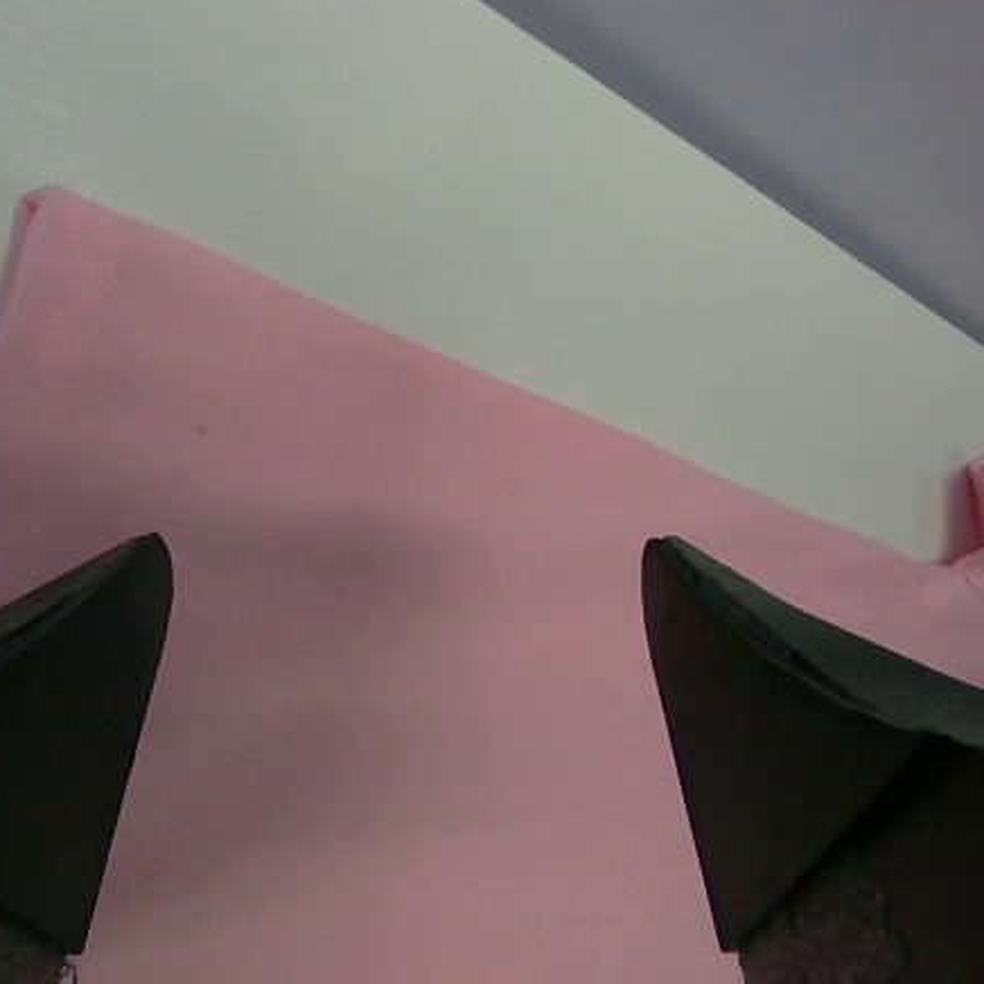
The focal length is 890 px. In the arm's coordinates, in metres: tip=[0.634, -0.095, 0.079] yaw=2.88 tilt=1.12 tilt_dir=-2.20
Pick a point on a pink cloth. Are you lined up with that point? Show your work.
Pink cloth: at (405, 779)
Going straight down, the gripper lands at: (263, 552)
Error right in the image ~ 0.039 m
Error up in the image ~ -0.054 m
Image right, in the arm's axes = (cos(yaw), sin(yaw)) = (cos(2.88), sin(2.88)) = (-0.966, 0.259)
Image up, in the arm's axes = (-sin(yaw), cos(yaw)) = (-0.259, -0.966)
Move = error right * image right + error up * image up = 0.039 * (-0.966, 0.259) + (-0.054) * (-0.259, -0.966) = (-0.024, 0.062) m
Goal = tip + move = (0.634, -0.095) + (-0.024, 0.062) = (0.610, -0.033) m
Distance to move = sqrt((-0.024)**2 + 0.062**2) = 0.066 m
Lined up (within 0.02 m)? 0.066 >= 0.02, so no
